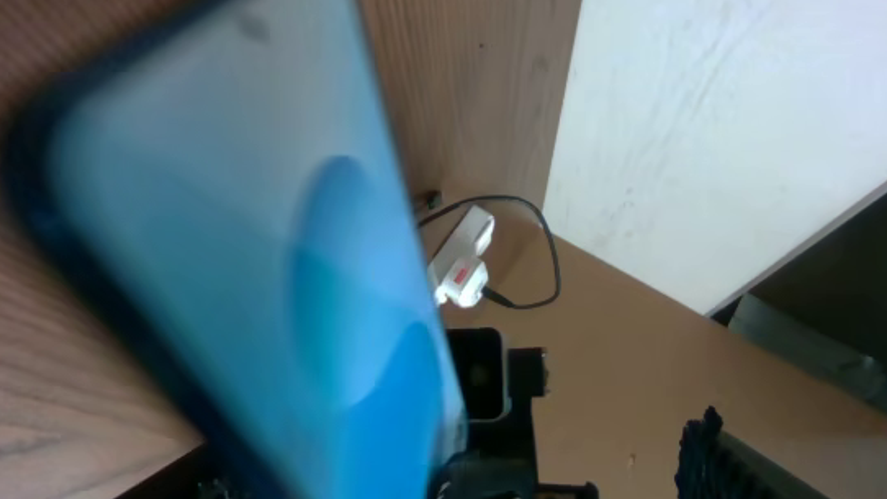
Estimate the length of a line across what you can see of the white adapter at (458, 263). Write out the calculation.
Real size ≈ 9.8 cm
Endpoints: (453, 304), (464, 216)
Size in pixels = √((464 − 453)² + (304 − 216)²) = 89 px
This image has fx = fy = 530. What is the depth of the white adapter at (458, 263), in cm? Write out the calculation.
Distance from the camera = focal length × real size / size in pixels = 530 × 9.8 / 89 = 58.4 cm
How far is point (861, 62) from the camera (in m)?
0.444
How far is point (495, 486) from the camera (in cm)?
17.9
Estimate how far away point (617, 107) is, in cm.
65.3
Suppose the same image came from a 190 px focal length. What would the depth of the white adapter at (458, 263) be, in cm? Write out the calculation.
Distance from the camera = focal length × real size / size in pixels = 190 × 9.8 / 89 = 20.9 cm
